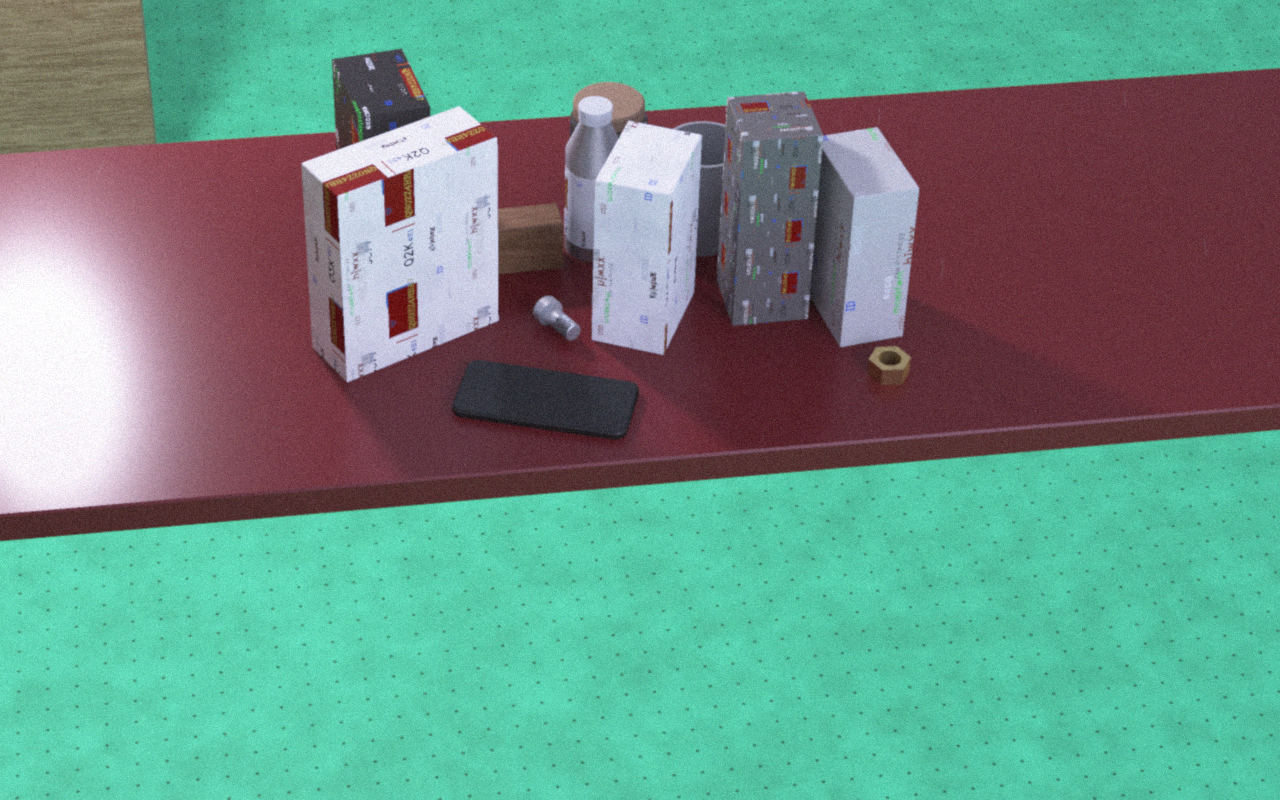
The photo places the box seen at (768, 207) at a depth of 8 ft.
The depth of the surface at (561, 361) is 8 ft.
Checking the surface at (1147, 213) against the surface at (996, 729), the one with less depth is the surface at (1147, 213).
